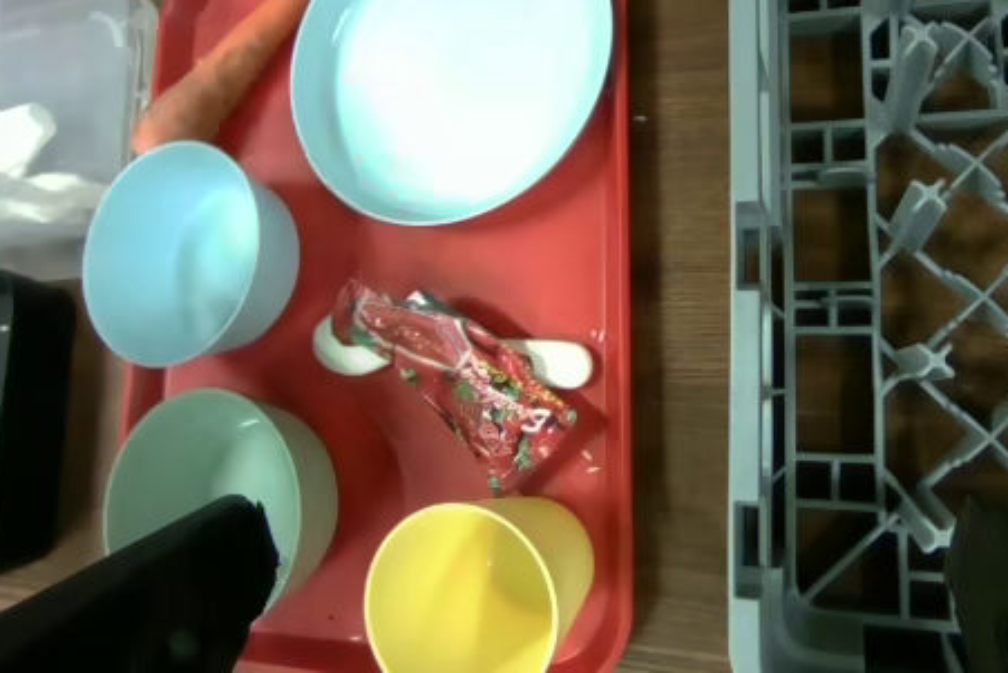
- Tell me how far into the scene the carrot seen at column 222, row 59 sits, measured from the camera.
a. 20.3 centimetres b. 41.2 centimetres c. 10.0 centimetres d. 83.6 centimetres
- b
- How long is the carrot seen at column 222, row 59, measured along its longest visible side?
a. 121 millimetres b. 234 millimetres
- a
